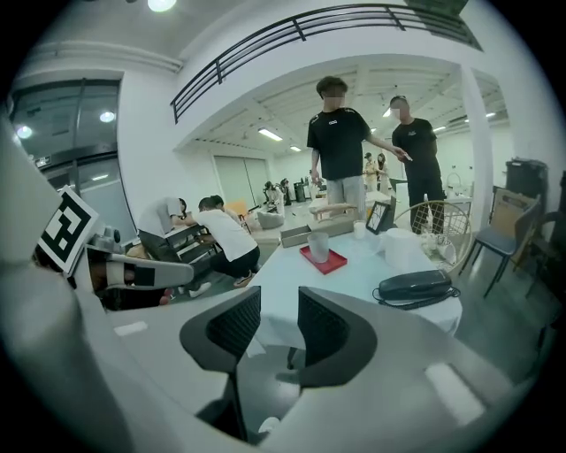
Query: Which lies at a shorter distance from the camera: the surface at [199, 112] or the surface at [310, 112]?
Result: surface at [199, 112]
Query: camera to the surface at [355, 249] distance pls
I need it in cm. Leave out the unit.
Result: 50
Query: What is the range offset of the surface at [249, 202] behind the surface at [320, 157]? I need it in cm. Leave out the unit.
Result: 386
Query: Let me know the depth of the surface at [374, 117]. I need it in cm. Leave out the unit.
Result: 275
Query: camera to the surface at [219, 243] distance pls
I need it in cm. Leave out the unit.
Result: 123
Query: In three-dimensional space, how far apart are the surface at [219, 243] and the surface at [199, 112]? I need it in cm. Leave out the unit.
Result: 246
